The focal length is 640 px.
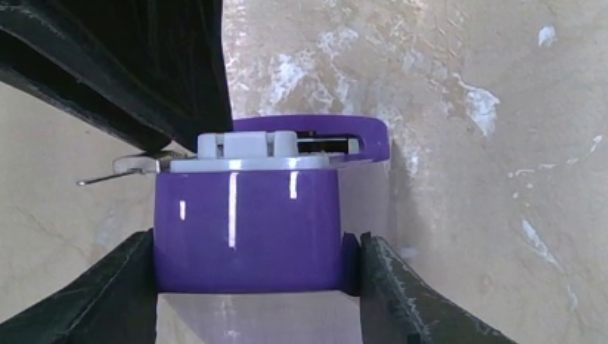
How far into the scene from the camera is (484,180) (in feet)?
1.02

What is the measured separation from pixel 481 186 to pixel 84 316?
0.810ft

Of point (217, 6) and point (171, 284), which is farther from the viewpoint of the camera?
point (217, 6)

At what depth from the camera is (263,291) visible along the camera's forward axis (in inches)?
4.93

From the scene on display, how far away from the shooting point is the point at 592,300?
29.3 cm

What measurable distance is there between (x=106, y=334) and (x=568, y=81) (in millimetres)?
271

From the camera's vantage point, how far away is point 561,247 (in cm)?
29.9

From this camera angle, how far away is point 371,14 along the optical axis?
33.6 centimetres

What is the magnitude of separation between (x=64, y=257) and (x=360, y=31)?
8.20 inches

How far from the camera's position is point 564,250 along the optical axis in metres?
0.30

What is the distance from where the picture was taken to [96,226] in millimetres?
357

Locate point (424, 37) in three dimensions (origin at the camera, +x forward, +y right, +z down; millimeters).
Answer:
(327, 62, -70)

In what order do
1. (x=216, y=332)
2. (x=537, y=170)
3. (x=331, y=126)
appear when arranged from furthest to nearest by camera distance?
(x=216, y=332) > (x=537, y=170) > (x=331, y=126)

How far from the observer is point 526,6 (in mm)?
317

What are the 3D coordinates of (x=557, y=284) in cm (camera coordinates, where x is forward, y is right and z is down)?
(29.7, 11.7, 5.2)

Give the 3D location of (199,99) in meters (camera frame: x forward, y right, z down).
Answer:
(0.153, -0.025, -0.018)

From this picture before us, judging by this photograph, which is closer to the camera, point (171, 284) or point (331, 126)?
point (171, 284)

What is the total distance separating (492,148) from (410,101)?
0.05 m

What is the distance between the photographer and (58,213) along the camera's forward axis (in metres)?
0.36

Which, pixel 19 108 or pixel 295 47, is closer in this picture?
pixel 295 47

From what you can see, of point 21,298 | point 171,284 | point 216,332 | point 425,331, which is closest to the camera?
point 425,331

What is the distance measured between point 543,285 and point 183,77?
219mm
